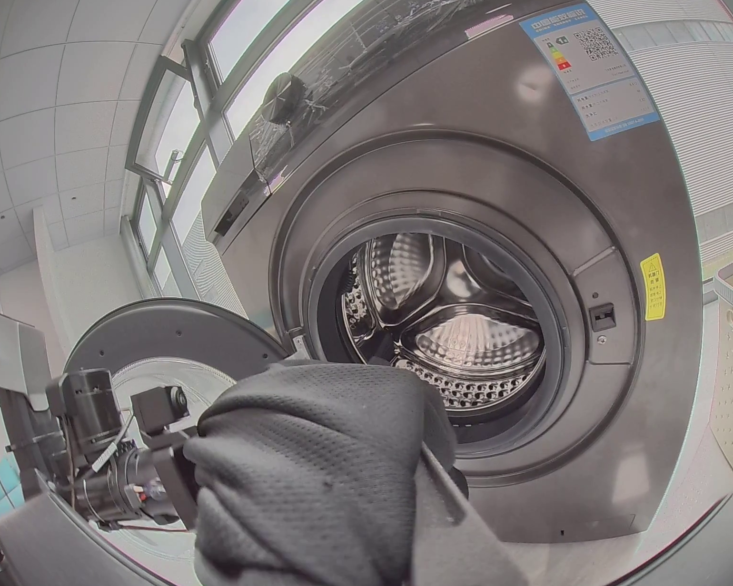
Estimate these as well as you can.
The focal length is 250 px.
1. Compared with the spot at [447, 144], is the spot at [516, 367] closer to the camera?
no
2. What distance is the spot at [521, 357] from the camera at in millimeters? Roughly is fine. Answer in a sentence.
Relative to the camera, the spot at [521, 357] sits at a depth of 466 mm.
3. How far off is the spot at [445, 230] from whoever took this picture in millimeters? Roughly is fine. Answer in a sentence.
From the viewpoint of this photo, the spot at [445, 230] is 204 mm away.
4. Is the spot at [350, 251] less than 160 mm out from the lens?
no
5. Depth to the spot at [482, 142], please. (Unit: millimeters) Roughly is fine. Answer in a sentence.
Looking through the camera, the spot at [482, 142] is about 162 mm away.
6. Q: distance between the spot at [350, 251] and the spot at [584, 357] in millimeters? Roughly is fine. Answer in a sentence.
Measured point to point, the spot at [350, 251] and the spot at [584, 357] are 260 mm apart.
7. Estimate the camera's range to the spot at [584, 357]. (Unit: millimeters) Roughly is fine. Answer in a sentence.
The depth of the spot at [584, 357] is 170 mm.
